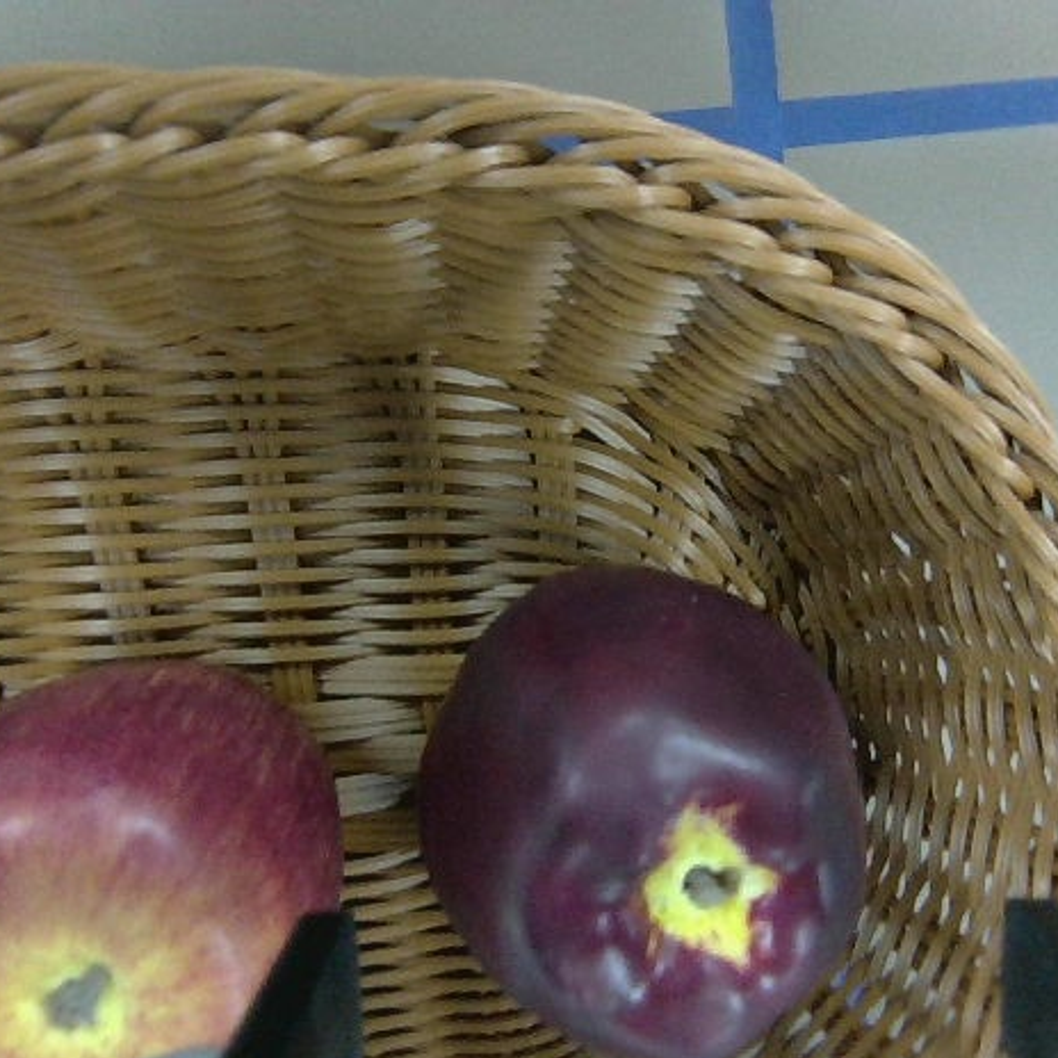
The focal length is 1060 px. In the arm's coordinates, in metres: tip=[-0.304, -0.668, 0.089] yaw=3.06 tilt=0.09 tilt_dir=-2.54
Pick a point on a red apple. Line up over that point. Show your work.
Red apple: pixel (96, 865)
Going straight down, the gripper lands at: (673, 929)
Error right in the image ≈ -0.085 m
Error up in the image ≈ 0.012 m
Image right, in the arm's axes = (cos(yaw), sin(yaw)) = (cos(3.06), sin(3.06)) = (-0.997, 0.082)
Image up, in the arm's axes = (-sin(yaw), cos(yaw)) = (-0.082, -0.997)
Move = error right × image right + error up × image up = -0.085 × (-0.997, 0.082) + 0.012 × (-0.082, -0.997) = (0.084, -0.019) m
Goal = tip + move = (-0.304, -0.668) + (0.084, -0.019) = (-0.220, -0.687) m
Distance to move = √(0.084² + (-0.019)²) = 0.086 m
Already lined up (within 0.02 m)? 0.086 ≥ 0.02, so no
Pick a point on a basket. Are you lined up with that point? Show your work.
Basket: pixel (263, 365)
Going straight down, the gripper lands at: (673, 929)
Error right in the image ≈ -0.075 m
Error up in the image ≈ 0.093 m
Image right, in the arm's axes = (cos(yaw), sin(yaw)) = (cos(3.06), sin(3.06)) = (-0.997, 0.082)
Image up, in the arm's axes = (-sin(yaw), cos(yaw)) = (-0.082, -0.997)
Move = error right × image right + error up × image up = -0.075 × (-0.997, 0.082) + 0.093 × (-0.082, -0.997) = (0.067, -0.099) m
Goal = tip + move = (-0.304, -0.668) + (0.067, -0.099) = (-0.237, -0.767) m
Distance to move = √(0.067² + (-0.099)²) = 0.120 m
Lined up (within 0.02 m)? 0.120 ≥ 0.02, so no
